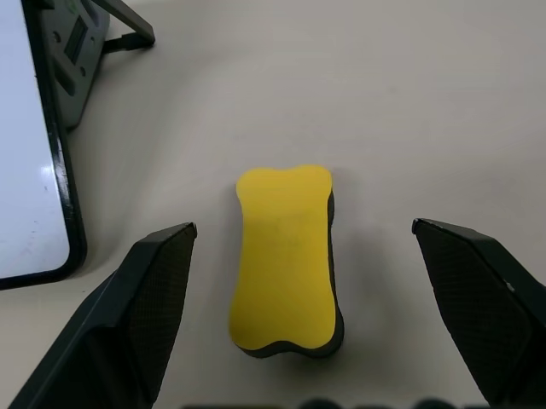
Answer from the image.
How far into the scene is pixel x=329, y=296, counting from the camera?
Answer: 98 millimeters
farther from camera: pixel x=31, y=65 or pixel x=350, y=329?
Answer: Pixel x=31, y=65
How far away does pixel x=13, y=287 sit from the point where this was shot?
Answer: 129 millimeters
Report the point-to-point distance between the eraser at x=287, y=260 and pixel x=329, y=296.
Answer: 17 millimeters
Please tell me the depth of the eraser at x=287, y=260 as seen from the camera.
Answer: 107 millimeters
